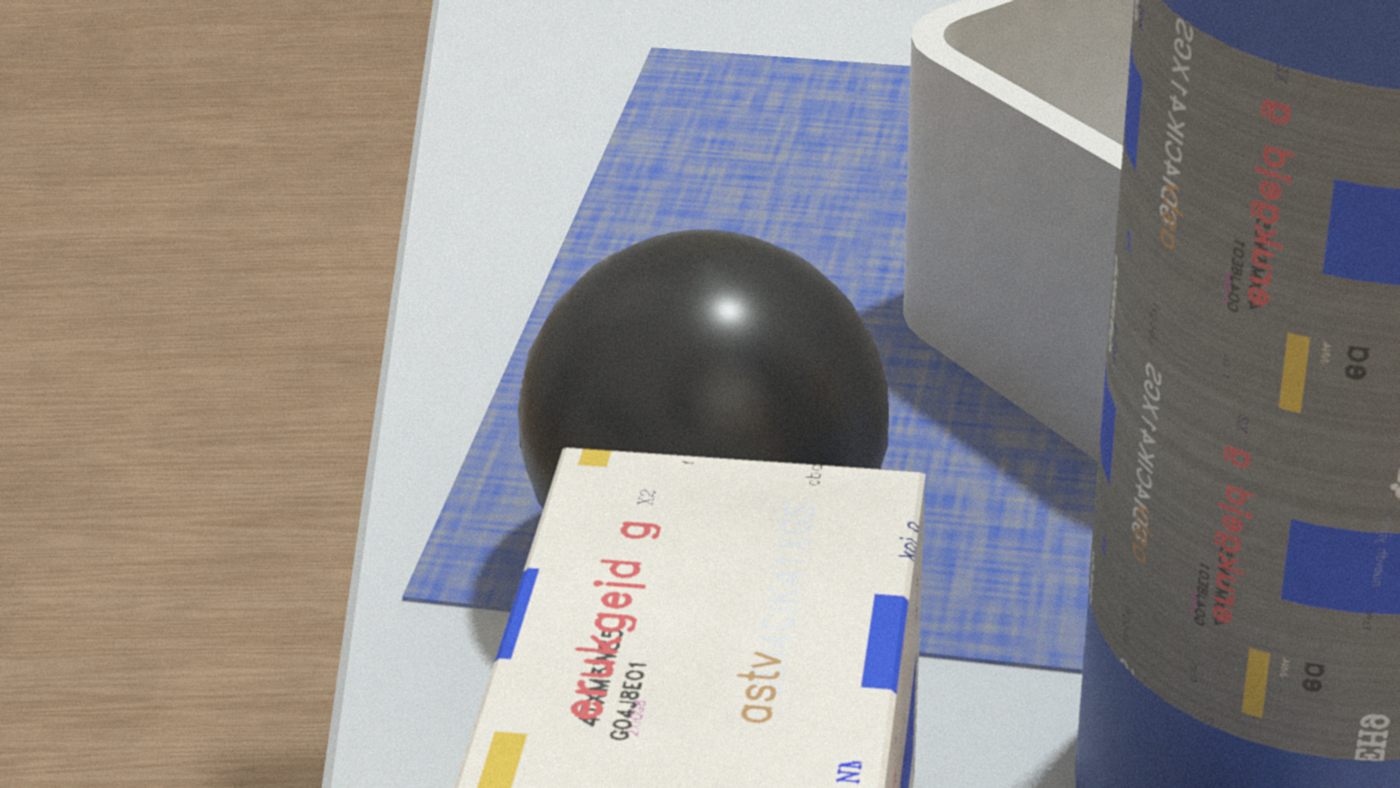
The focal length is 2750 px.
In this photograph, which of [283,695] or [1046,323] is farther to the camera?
[283,695]

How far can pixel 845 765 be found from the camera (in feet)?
1.220

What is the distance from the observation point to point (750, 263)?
475 millimetres

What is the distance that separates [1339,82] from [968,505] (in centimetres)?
19.2

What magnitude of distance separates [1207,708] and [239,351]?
4.684 ft

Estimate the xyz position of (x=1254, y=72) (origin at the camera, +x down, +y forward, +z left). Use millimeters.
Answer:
(-41, 354, -71)

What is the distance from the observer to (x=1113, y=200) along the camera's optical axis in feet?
1.661

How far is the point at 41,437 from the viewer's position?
1708 millimetres

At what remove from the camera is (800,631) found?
0.396 m

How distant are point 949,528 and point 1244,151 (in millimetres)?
171

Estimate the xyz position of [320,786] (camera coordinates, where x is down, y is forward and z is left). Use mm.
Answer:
(205, 1436, 198)

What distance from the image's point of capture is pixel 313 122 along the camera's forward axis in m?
2.045

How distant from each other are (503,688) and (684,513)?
4.8 cm

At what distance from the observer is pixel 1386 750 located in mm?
403

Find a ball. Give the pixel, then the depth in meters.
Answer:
[704, 361], 0.462 meters

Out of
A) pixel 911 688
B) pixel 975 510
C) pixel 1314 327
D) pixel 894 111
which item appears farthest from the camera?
pixel 894 111

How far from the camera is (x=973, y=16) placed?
1.823 ft
